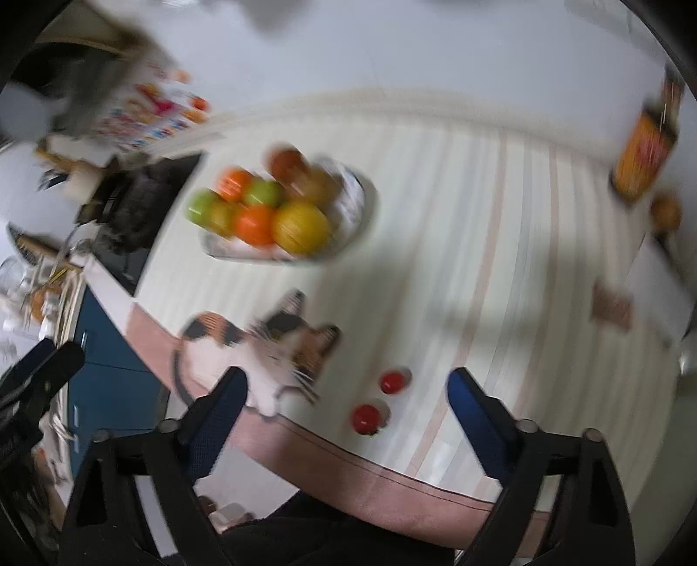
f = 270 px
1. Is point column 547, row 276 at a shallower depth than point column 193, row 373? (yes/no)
yes
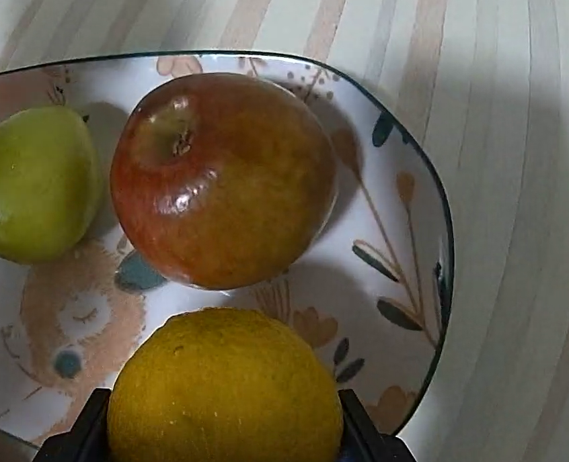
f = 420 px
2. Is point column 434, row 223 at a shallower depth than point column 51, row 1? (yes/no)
yes
